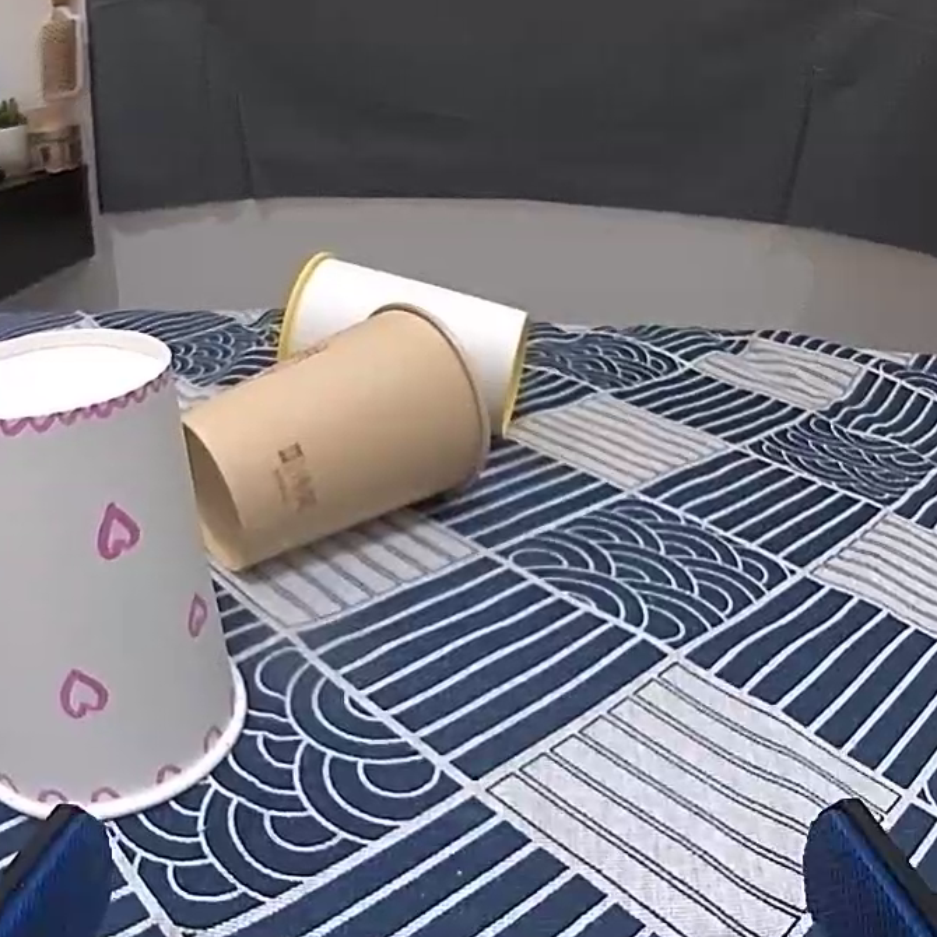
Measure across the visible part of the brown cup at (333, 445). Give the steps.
Actual size: about 5.5 cm
Edge pixels: (299, 354), (362, 521)
Size in the image = sqrt((362 - 299)^2 + (521 - 354)^2) = 178 px
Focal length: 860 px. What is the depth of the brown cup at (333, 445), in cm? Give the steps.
Distance = focal length * actual size / size in the image = 860 * 5.5 / 178 = 26.6 cm
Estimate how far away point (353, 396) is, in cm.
25.2
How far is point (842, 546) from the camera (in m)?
0.29
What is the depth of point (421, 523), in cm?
29.2
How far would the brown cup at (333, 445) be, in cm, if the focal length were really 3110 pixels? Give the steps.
Distance = focal length * actual size / size in the image = 3110 * 5.5 / 178 = 96.1 cm
